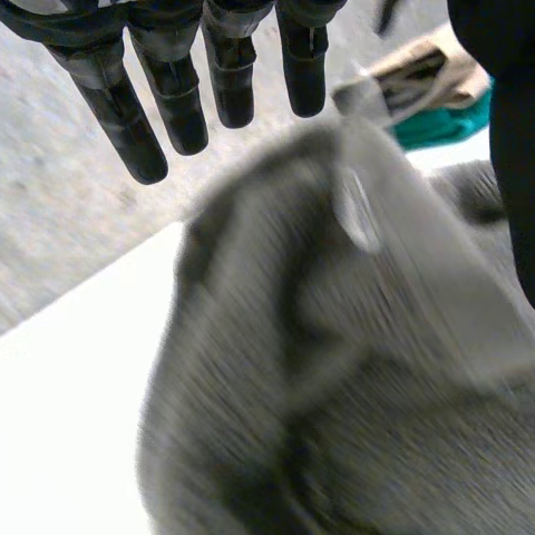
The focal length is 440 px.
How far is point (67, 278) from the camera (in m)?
0.609
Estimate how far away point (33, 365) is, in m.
0.430
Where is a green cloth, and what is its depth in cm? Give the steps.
Location: (438, 127)
Edge pixels: (441, 108), (452, 143)
Size in pixels = sqrt((452 - 441)^2 + (143 - 108)^2) = 37 px
Actual size ≈ 4.1 cm
Depth = focal length * actual size / size in pixels = 440 * 4.1 / 37 = 48.8 cm
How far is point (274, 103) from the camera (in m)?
0.855
